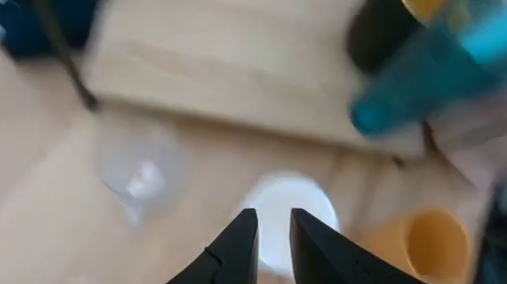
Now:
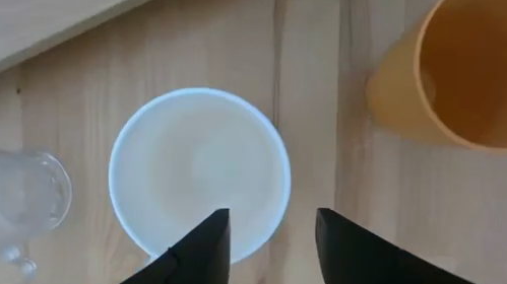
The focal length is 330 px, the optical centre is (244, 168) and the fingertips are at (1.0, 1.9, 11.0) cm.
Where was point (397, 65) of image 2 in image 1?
[384, 233]
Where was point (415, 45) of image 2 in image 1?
[400, 226]
